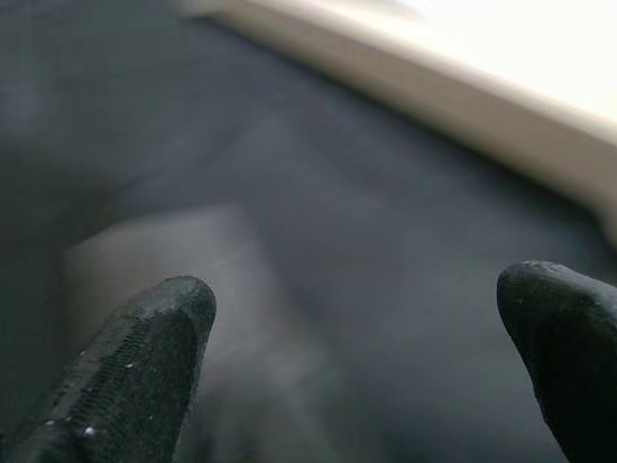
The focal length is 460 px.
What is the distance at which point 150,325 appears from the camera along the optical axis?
7.4 centimetres

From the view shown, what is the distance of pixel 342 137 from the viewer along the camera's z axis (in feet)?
0.814

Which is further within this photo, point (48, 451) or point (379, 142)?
point (379, 142)

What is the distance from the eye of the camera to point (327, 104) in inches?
10.88

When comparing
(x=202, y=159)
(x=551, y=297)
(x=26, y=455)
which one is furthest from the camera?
(x=202, y=159)

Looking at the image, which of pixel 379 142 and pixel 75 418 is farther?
pixel 379 142

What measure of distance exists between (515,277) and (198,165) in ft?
0.585

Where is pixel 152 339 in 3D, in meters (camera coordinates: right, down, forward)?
(-0.025, 0.017, 0.073)

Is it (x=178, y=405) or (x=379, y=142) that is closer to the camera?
(x=178, y=405)

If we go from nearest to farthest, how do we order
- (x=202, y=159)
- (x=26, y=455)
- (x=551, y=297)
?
(x=26, y=455)
(x=551, y=297)
(x=202, y=159)

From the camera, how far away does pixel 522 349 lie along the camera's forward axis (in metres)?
0.093

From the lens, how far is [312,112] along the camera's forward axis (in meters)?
0.271

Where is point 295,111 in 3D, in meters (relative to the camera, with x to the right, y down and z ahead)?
(-0.008, -0.071, 0.274)

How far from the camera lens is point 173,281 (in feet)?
0.315

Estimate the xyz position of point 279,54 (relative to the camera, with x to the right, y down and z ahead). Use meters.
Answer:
(-0.021, -0.131, 0.340)

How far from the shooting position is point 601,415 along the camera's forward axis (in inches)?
2.58

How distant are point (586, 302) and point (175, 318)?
0.068m

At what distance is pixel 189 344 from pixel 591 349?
2.73 inches

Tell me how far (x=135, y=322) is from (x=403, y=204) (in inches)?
5.84

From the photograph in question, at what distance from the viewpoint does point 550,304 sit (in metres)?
0.079

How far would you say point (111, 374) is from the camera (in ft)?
0.211

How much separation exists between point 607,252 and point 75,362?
6.97 inches
